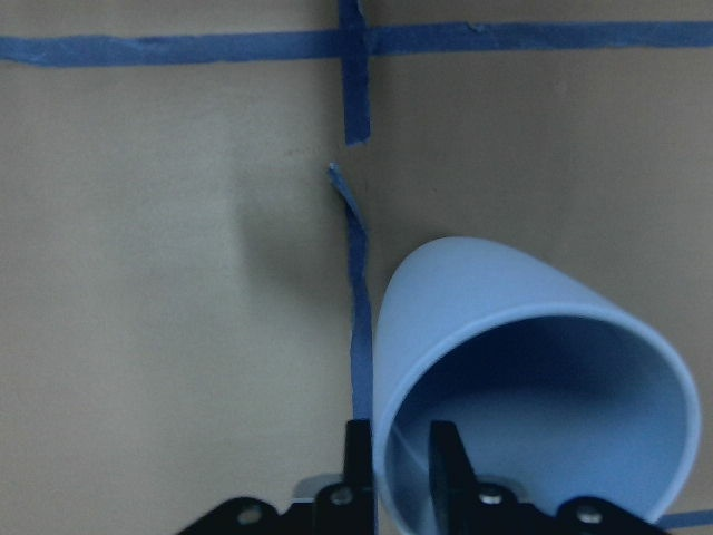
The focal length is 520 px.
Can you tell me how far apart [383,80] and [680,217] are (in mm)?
145

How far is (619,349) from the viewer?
0.15 metres

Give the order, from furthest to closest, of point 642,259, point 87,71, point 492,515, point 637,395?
point 642,259
point 87,71
point 637,395
point 492,515

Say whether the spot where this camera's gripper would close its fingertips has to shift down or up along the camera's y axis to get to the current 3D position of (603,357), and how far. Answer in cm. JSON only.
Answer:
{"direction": "up", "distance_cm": 3.1}

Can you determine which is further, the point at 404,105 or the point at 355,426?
the point at 404,105

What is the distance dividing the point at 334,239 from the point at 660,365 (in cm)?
12.6

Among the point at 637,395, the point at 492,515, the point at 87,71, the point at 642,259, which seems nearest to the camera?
the point at 492,515

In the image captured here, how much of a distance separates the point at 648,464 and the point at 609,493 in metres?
0.01

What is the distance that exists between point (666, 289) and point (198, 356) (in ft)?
0.70

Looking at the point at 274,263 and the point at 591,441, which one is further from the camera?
the point at 274,263

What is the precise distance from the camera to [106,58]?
0.19 m

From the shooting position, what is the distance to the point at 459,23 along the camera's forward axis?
0.647 feet

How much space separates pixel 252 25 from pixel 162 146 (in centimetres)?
5.7

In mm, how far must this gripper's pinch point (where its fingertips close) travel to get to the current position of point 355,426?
19

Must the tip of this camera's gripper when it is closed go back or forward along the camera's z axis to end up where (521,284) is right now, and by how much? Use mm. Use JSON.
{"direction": "back", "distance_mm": 27}

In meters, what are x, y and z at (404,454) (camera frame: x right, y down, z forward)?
(0.015, 0.059, 0.166)

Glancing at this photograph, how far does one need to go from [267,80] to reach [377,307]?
102mm

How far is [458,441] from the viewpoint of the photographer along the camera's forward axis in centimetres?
14.3

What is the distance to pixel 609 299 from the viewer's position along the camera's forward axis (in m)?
0.24

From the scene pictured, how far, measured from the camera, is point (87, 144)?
19.5 cm

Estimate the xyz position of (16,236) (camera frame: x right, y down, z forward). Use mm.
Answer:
(-134, -13, 202)

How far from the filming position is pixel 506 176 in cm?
21.6

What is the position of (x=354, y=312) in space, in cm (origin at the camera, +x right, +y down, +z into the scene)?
(-0.2, 1.9, 22.6)

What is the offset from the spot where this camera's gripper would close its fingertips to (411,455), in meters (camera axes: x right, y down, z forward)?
(0.004, 0.003, 0.007)

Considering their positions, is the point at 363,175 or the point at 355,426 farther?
the point at 363,175

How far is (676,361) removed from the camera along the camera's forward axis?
0.13 m

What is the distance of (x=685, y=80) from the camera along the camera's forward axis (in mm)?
213
